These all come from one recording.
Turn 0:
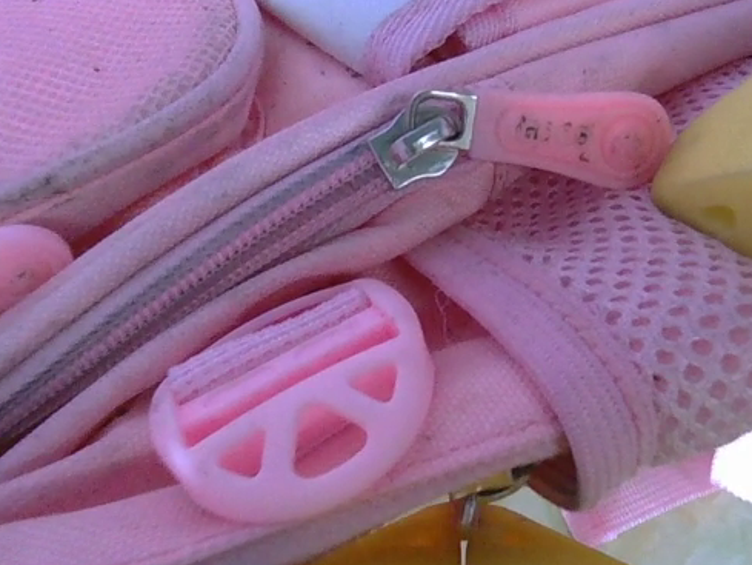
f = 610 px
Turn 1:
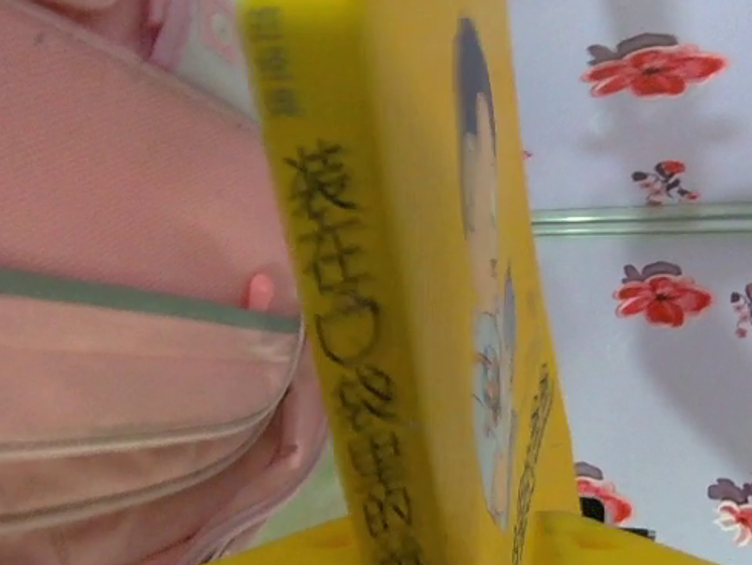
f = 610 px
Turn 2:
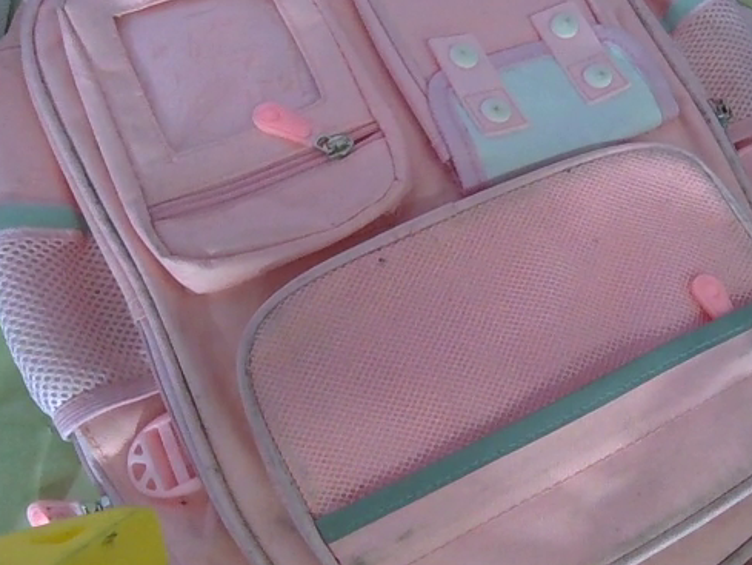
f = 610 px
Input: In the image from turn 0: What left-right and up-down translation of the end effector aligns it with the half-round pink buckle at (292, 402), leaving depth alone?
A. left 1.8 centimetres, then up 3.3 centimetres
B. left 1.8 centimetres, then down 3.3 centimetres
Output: A.
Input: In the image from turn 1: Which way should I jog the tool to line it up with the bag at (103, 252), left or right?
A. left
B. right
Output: A.
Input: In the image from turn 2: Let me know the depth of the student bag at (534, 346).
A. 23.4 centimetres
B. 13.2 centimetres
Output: A.
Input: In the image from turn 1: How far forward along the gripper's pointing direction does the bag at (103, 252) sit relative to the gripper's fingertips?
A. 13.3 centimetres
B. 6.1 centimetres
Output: A.
